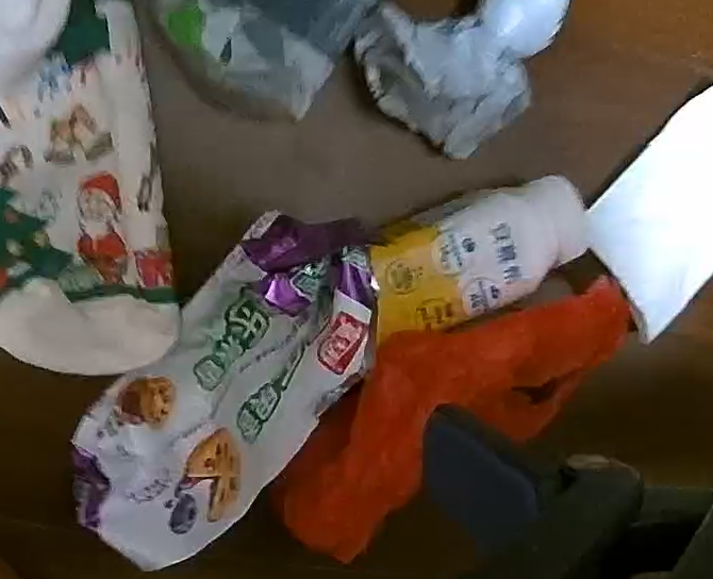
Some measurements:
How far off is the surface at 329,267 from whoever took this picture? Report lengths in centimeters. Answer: approximately 33.8cm
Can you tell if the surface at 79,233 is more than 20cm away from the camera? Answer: yes
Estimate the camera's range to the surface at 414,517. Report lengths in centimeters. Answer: approximately 38.6cm
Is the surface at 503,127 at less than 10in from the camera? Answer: no
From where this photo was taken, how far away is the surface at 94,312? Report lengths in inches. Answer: approximately 12.5in
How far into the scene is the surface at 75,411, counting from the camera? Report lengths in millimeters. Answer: approximately 346mm
